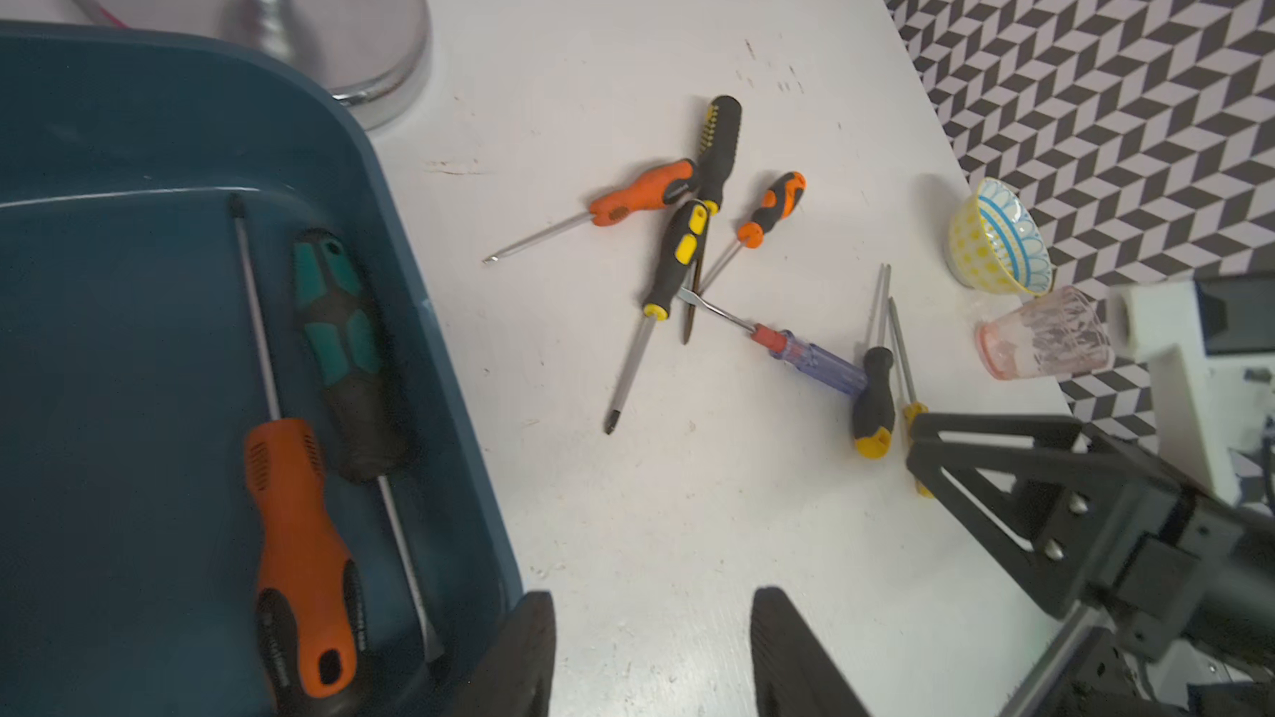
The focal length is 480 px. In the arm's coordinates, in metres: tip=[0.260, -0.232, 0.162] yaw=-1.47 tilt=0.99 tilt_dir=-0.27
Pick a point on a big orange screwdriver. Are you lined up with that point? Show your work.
Big orange screwdriver: pixel (311, 615)
Spot straight below the gripper: (470, 575)
Error right in the image: about -0.057 m
Error up in the image: about -0.008 m
Image right, in the arm's axes = (cos(yaw), sin(yaw)) = (cos(-1.47), sin(-1.47)) = (0.101, -0.995)
Image up, in the arm's axes = (-sin(yaw), cos(yaw)) = (0.995, 0.101)
Move = error right * image right + error up * image up = -0.057 * (0.101, -0.995) + (-0.008) * (0.995, 0.101) = (-0.014, 0.056) m
New position = tip + move = (0.260, -0.232) + (-0.014, 0.056) = (0.246, -0.176) m
Distance to move = sqrt((-0.014)^2 + 0.056^2) = 0.058 m
Lined up (within 0.02 m)? 0.058 >= 0.02, so no
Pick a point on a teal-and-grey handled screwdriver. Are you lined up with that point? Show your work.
Teal-and-grey handled screwdriver: pixel (335, 308)
Spot straight below the gripper: (470, 575)
Error right in the image: about -0.071 m
Error up in the image: about 0.091 m
Image right, in the arm's axes = (cos(yaw), sin(yaw)) = (cos(-1.47), sin(-1.47)) = (0.101, -0.995)
Image up, in the arm's axes = (-sin(yaw), cos(yaw)) = (0.995, 0.101)
Move = error right * image right + error up * image up = -0.071 * (0.101, -0.995) + 0.091 * (0.995, 0.101) = (0.083, 0.080) m
New position = tip + move = (0.260, -0.232) + (0.083, 0.080) = (0.343, -0.152) m
Distance to move = sqrt(0.083^2 + 0.080^2) = 0.115 m
Lined up (within 0.02 m)? 0.115 >= 0.02, so no
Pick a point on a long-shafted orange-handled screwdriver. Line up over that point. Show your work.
Long-shafted orange-handled screwdriver: pixel (658, 189)
Spot straight below the gripper: (470, 575)
Error right in the image: about 0.090 m
Error up in the image: about 0.213 m
Image right, in the arm's axes = (cos(yaw), sin(yaw)) = (cos(-1.47), sin(-1.47)) = (0.101, -0.995)
Image up, in the arm's axes = (-sin(yaw), cos(yaw)) = (0.995, 0.101)
Move = error right * image right + error up * image up = 0.090 * (0.101, -0.995) + 0.213 * (0.995, 0.101) = (0.221, -0.068) m
New position = tip + move = (0.260, -0.232) + (0.221, -0.068) = (0.481, -0.300) m
Distance to move = sqrt(0.221^2 + (-0.068)^2) = 0.231 m
Lined up before moving (within 0.02 m)? 0.231 >= 0.02, so no
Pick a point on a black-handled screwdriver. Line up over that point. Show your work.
Black-handled screwdriver: pixel (725, 109)
Spot straight below the gripper: (470, 575)
Error right in the image: about 0.146 m
Error up in the image: about 0.297 m
Image right, in the arm's axes = (cos(yaw), sin(yaw)) = (cos(-1.47), sin(-1.47)) = (0.101, -0.995)
Image up, in the arm's axes = (-sin(yaw), cos(yaw)) = (0.995, 0.101)
Move = error right * image right + error up * image up = 0.146 * (0.101, -0.995) + 0.297 * (0.995, 0.101) = (0.310, -0.115) m
New position = tip + move = (0.260, -0.232) + (0.310, -0.115) = (0.570, -0.347) m
Distance to move = sqrt(0.310^2 + (-0.115)^2) = 0.331 m
Lined up before moving (within 0.02 m)? 0.331 >= 0.02, so no
